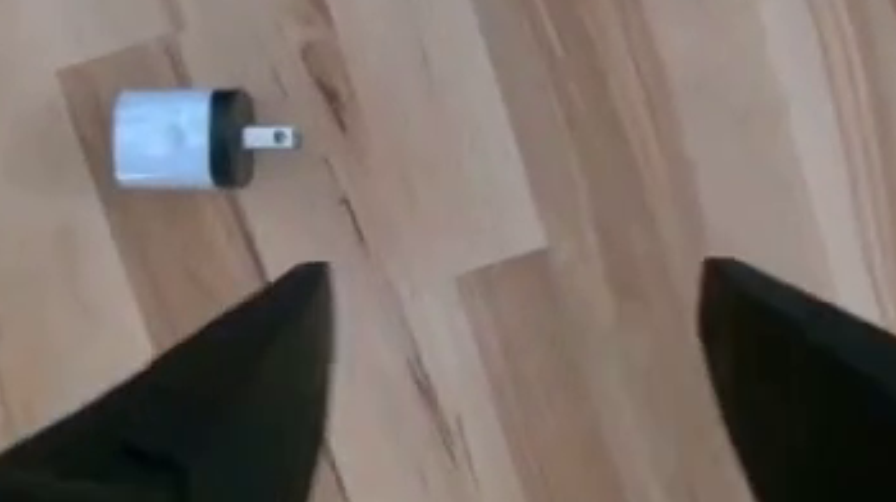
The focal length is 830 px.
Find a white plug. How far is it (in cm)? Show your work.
Pixel: (175, 137)
Edge pixels: (111, 139), (300, 139)
Apparent span = 300 - 111 = 189 px
True span ≈ 5.4 cm
Distance = focal length × true span / apparent span = 830 × 5.4 / 189 = 23.7 cm
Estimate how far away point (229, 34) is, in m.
0.264
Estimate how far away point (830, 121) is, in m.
0.273
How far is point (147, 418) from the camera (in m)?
0.065
